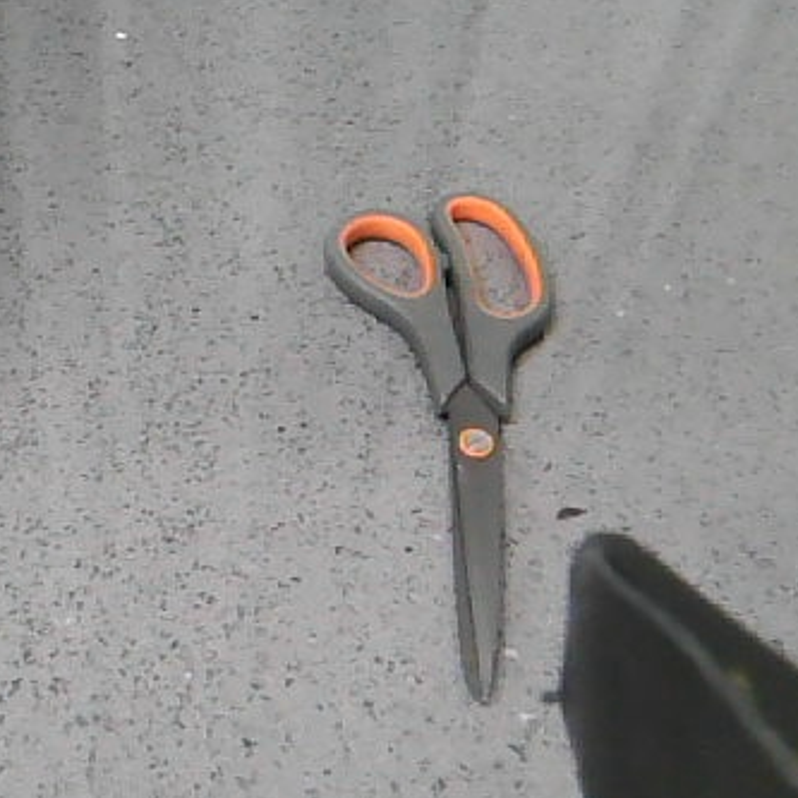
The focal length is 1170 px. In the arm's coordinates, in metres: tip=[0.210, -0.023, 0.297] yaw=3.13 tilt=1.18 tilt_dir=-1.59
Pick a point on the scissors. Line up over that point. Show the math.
Scissors: pixel (466, 339)
Going straight down, the gripper lands: below the picture
Gap right in the picture: about 0.075 m
Gap up in the picture: about 0.203 m
Picture right, in the arm's axes = (cos(yaw), sin(yaw)) = (cos(3.13), sin(3.13)) = (-1.000, 0.012)
Picture up, in the arm's axes = (-sin(yaw), cos(yaw)) = (-0.012, -1.000)
Move = gap right * picture right + gap up * picture up = 0.075 * (-1.000, 0.012) + 0.203 * (-0.012, -1.000) = (-0.077, -0.202) m
Target = tip + move = (0.210, -0.023) + (-0.077, -0.202) = (0.133, -0.225) m
Distance to move = sqrt((-0.077)^2 + (-0.202)^2) = 0.216 m
Already lined up (within 0.02 m)? 0.216 >= 0.02, so no
